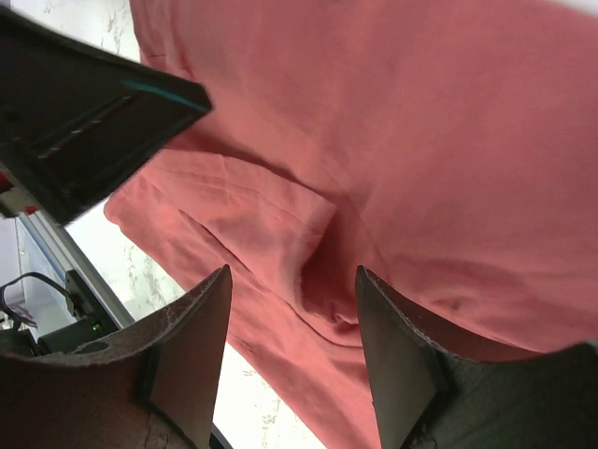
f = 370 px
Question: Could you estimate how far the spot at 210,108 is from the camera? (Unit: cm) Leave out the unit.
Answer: 17

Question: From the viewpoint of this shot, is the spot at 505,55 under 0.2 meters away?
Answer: Yes.

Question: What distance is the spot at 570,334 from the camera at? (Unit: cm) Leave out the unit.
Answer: 14

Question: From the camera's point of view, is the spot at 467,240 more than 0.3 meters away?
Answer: No.

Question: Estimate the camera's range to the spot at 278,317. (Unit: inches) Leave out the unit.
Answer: 10

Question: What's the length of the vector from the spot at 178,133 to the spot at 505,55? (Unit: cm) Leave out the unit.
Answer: 13

